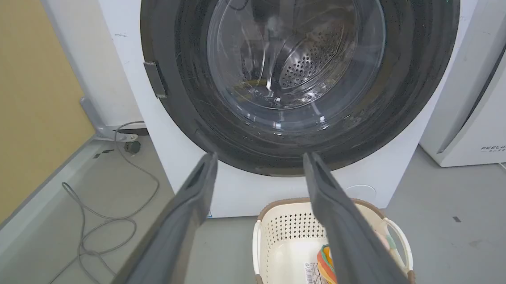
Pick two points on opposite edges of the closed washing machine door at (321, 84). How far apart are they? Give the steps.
Actual size ~ 48.4 cm
Edges: (151, 84), (437, 84)
Size in pixels = 437 - 151 = 286 px
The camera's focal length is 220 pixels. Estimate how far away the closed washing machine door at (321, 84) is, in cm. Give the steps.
Distance from the camera = focal length * actual size / size in pixels = 220 * 48.4 / 286 = 37.2 cm
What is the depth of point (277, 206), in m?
0.535
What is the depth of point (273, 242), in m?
0.588
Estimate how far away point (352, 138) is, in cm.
44.8
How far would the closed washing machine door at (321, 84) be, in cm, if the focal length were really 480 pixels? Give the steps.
Distance from the camera = focal length * actual size / size in pixels = 480 * 48.4 / 286 = 81.2 cm
